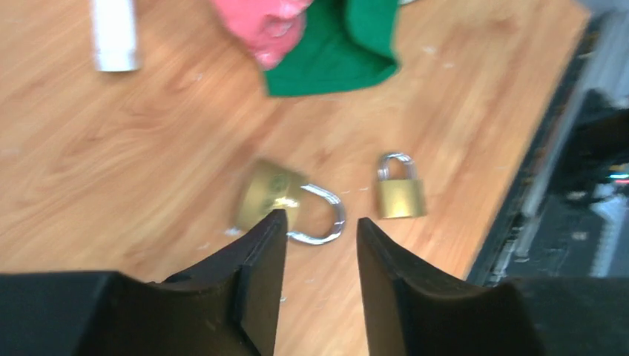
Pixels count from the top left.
Where is the padlock at <278, 185> left-right relative to the gripper fingers, and how far? No need to be exact. 4 centimetres left
Robot, how far forward along the gripper's axis is the padlock at <278, 185> from your fingertips? No need to be exact. 11 centimetres
